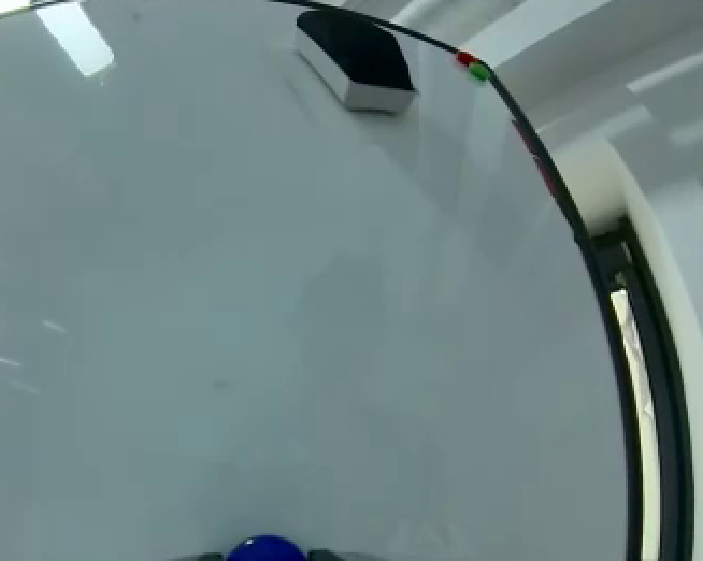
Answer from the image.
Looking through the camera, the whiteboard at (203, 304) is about 12.0cm away.
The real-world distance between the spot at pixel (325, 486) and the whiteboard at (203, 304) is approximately 8.6cm.
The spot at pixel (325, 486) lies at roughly 10.1cm from the camera.
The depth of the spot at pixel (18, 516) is 5.0cm.
